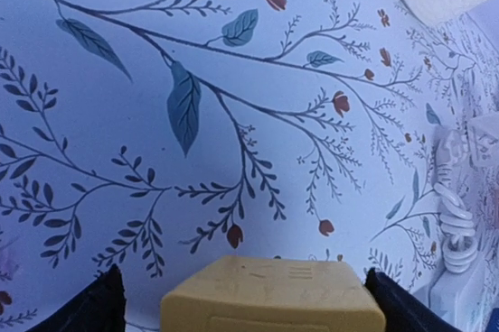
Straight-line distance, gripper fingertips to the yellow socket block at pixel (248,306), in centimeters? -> 3.2cm
